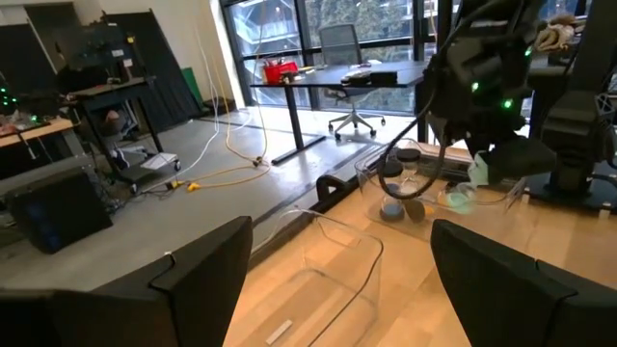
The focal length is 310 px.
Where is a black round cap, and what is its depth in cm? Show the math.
Position in the image: (408, 155)
Endpoints: (396, 155), (420, 155)
Size in the image = 420 − 396 = 24 px
Real size ≈ 4.3 cm
Depth = focal length × real size / size in the image = 310 × 4.3 / 24 = 55.5 cm
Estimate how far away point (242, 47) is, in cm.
514.3
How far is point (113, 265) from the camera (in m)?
2.133
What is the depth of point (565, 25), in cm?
98.0
